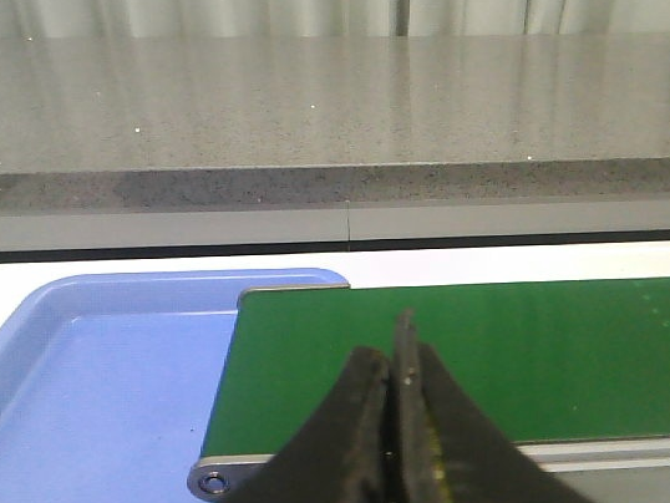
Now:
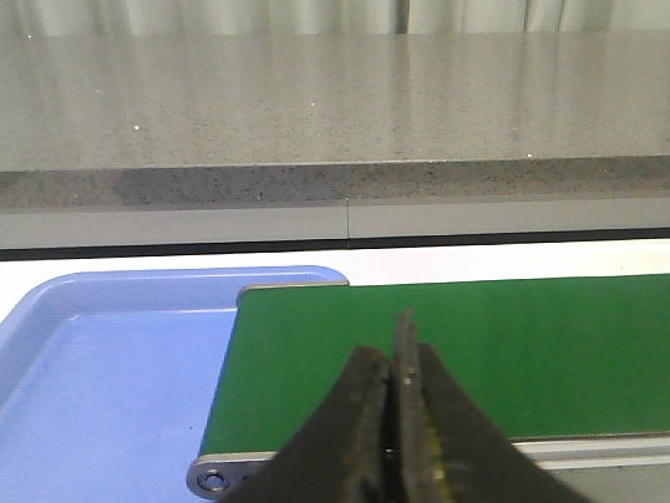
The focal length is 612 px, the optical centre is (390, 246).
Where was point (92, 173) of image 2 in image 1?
[93, 175]
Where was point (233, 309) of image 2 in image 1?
[234, 311]
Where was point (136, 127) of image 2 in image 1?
[137, 130]
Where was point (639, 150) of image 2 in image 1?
[639, 152]
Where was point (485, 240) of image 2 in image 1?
[485, 243]
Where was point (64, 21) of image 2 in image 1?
[64, 24]
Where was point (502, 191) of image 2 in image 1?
[502, 193]
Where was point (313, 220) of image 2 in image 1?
[313, 223]
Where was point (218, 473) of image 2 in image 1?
[219, 476]
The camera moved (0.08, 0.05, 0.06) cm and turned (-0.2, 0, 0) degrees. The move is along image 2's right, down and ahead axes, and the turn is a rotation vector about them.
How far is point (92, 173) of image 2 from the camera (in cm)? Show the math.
Match in image 1: (93, 175)
Lens distortion: small
Corrected for the turn = (93, 175) rotated by (0.2, 0, 0) degrees = (93, 173)
Shift in x = 93 - 92 = 1 px, too small to triangulate
Estimated depth ~ 53.9 cm
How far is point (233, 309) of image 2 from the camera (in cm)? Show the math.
Match in image 1: (234, 311)
Lens distortion: small
Corrected for the turn = (234, 311) rotated by (0.2, 0, 0) degrees = (234, 309)
Shift in x = 234 - 233 = 1 px, too small to triangulate
Estimated depth ~ 50.8 cm
